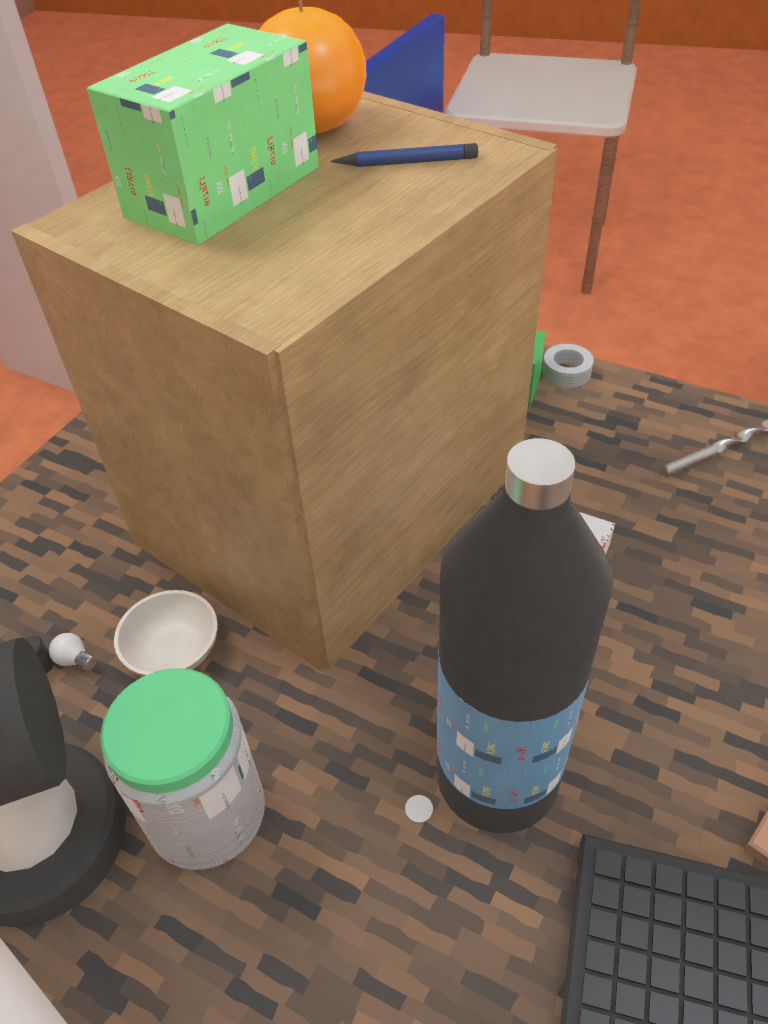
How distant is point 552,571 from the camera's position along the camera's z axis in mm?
391

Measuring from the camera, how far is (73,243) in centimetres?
52.5

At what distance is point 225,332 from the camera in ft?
1.488

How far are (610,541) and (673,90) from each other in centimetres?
311.1

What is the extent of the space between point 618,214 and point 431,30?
2.921ft

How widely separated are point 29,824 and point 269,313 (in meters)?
0.338

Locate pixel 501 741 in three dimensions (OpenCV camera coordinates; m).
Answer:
(0.067, 0.131, 0.479)

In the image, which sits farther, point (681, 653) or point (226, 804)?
point (681, 653)

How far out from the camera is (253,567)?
0.624 m

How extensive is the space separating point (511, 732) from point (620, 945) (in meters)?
0.164

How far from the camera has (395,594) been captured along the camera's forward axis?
0.708 meters

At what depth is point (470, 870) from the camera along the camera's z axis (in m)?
0.558

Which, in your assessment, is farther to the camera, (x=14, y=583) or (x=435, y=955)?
(x=14, y=583)

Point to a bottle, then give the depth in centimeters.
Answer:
[517,642], 40.5 centimeters

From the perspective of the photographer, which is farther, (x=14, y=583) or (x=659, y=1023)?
(x=14, y=583)

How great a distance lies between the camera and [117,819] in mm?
568

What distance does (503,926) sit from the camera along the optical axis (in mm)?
534

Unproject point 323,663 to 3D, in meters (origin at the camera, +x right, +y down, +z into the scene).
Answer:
(-0.048, 0.120, 0.663)
